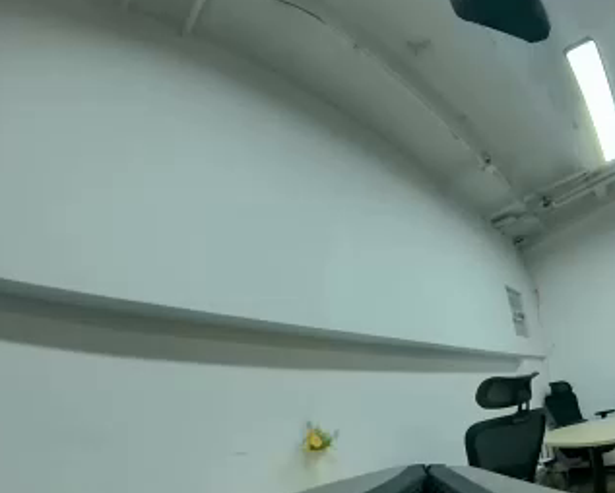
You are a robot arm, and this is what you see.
**Question:** The point at column 453, row 156 is how far from the camera in cm?
**Answer:** 266 centimetres.

**Question:** The point at column 226, row 305 is how far from the camera in cm?
**Answer:** 129 centimetres.

**Question:** The point at column 567, row 117 is how far from the camera in cm?
**Answer:** 208 centimetres.

**Question:** The point at column 540, row 396 is how far from the camera in cm?
**Answer:** 229 centimetres.

**Question:** The point at column 245, row 255 is how far from the camera in cm?
**Answer:** 144 centimetres.

**Question:** The point at column 231, row 361 is how far from the camera in cm?
**Answer:** 134 centimetres.

**Question:** In this picture, how far from the camera is the point at column 610, row 400 in cm?
**Answer:** 175 centimetres.

**Question:** If you stretched a string from the point at column 567, row 117 straight to the point at column 245, row 255, how long would it be in cm?
**Answer:** 304 centimetres.

